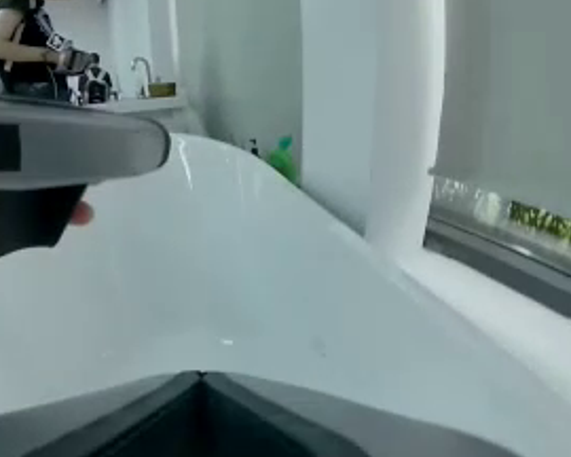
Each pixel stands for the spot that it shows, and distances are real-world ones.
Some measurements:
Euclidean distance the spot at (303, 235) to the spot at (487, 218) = 47cm
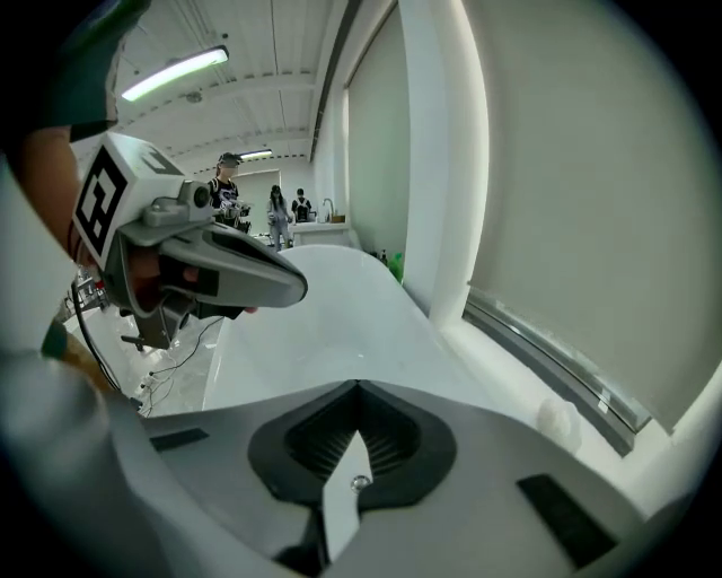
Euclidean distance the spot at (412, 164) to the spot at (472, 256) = 41cm
